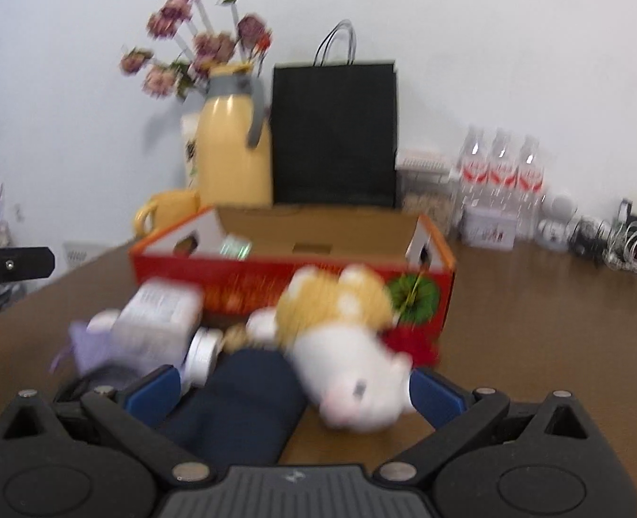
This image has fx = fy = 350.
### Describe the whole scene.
A gripper reaches over a brown table toward a pile of small items, including a white and yellow plush toy and a dark blue cloth item, in front of an open red box. Behind the box are a yellow pitcher holding dried-looking flowers, a black bag, clear bottles and some cables. A pale wall fills the background.

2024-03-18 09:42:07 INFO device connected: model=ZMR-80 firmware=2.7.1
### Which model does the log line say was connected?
ZMR-80

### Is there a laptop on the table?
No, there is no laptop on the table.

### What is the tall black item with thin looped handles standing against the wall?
A black paper bag

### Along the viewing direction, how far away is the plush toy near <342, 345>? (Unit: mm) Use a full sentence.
The plush toy near <342, 345> has a depth from the camera of 214 mm.

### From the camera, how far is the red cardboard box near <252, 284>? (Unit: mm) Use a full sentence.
From the lens, the red cardboard box near <252, 284> is about 326 mm away.

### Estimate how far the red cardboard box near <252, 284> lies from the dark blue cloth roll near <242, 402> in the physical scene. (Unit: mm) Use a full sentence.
Between the dark blue cloth roll near <242, 402> and the red cardboard box near <252, 284>, the distance is 139 mm.

